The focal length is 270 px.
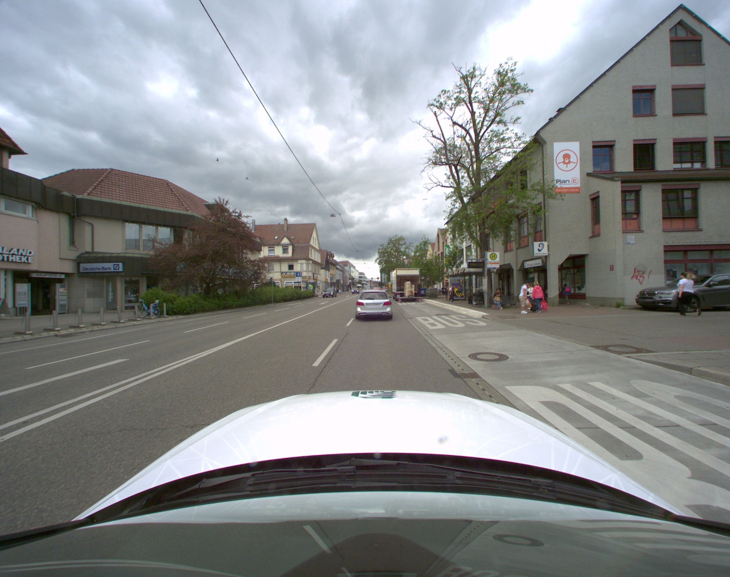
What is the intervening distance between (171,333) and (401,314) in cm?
1077

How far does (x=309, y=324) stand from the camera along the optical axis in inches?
455

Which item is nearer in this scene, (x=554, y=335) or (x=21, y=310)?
(x=554, y=335)

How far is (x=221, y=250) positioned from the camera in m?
19.4

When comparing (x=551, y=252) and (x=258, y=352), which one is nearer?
(x=258, y=352)

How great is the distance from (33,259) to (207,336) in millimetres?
16918

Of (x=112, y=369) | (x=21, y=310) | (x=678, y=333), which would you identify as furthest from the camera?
(x=21, y=310)

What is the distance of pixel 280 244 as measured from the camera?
5298 centimetres

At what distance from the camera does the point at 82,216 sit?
1950 centimetres

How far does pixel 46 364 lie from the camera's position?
587cm

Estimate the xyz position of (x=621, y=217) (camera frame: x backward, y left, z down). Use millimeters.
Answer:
(-14281, -13144, -3558)

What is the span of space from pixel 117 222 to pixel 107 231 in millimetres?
869

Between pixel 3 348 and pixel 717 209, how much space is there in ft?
102

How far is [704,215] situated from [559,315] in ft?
36.1

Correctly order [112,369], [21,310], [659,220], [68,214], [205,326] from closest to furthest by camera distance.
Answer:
[112,369] < [205,326] < [659,220] < [21,310] < [68,214]

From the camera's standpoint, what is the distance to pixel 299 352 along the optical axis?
21.7ft

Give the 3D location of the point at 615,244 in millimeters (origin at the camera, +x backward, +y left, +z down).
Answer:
(-14408, -12951, -2209)

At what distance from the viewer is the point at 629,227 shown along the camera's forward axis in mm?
14816

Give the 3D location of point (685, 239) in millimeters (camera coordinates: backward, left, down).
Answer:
(-14479, -16744, -2450)

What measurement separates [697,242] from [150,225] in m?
36.6

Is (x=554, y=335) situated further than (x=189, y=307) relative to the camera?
No

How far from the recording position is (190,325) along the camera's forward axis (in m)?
12.6

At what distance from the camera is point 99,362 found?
5916 millimetres
